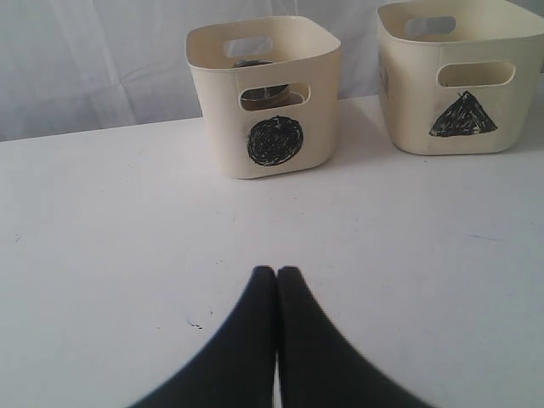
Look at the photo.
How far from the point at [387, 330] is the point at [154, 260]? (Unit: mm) about 226 millimetres
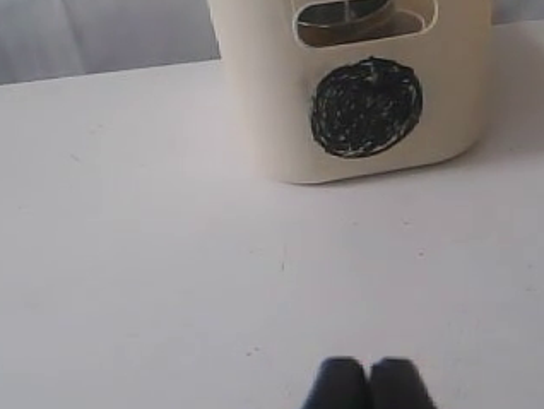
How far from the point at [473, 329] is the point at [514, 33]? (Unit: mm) about 377 millimetres
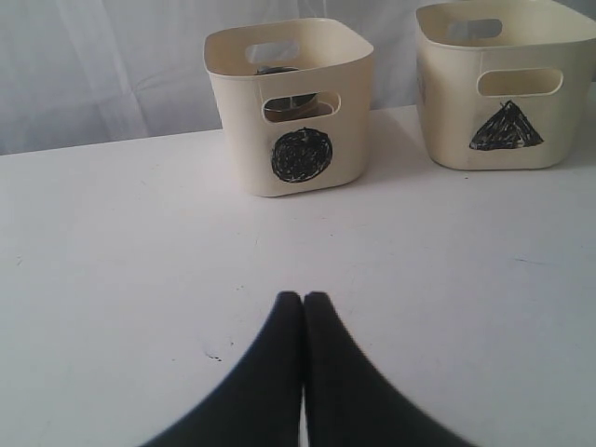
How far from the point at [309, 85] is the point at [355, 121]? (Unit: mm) about 71 millimetres
